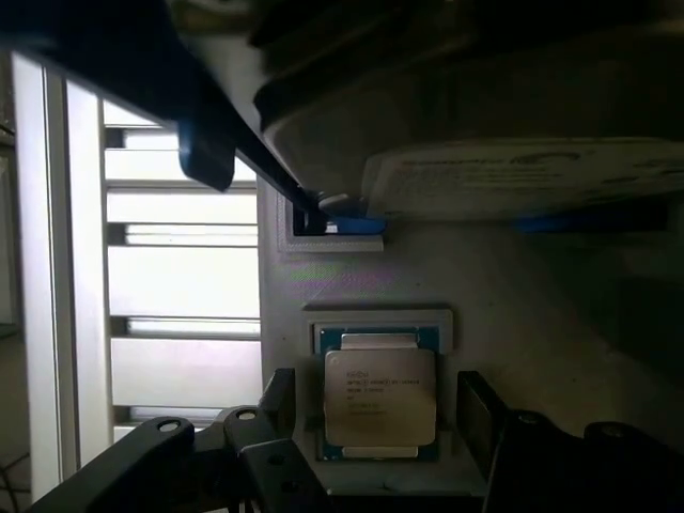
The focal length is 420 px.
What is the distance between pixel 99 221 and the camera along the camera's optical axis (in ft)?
0.58

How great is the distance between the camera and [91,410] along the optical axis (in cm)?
18.3

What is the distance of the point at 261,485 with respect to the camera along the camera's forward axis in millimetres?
73

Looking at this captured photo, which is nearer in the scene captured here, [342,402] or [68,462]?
[342,402]

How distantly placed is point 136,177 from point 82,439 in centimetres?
11.8

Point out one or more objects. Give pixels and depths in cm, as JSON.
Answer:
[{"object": "grey fixture", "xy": [444, 329], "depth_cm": 15.9}, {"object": "cpu", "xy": [379, 393], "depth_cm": 15.9}]

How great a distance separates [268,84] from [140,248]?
162mm

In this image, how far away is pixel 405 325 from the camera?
161 mm

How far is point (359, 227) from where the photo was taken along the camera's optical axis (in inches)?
6.38

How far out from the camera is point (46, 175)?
0.572ft

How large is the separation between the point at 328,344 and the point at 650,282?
124mm

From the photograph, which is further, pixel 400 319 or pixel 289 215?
pixel 400 319

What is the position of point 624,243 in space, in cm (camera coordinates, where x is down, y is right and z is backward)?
(-0.7, 11.2, -16.4)

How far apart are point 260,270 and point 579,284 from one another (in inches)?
5.05

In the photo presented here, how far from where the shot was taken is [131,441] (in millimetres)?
89

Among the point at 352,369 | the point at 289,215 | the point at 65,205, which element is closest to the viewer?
the point at 289,215

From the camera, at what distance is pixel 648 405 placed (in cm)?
16.8

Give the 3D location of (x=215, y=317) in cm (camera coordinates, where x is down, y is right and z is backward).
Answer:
(2.4, -5.3, -17.9)
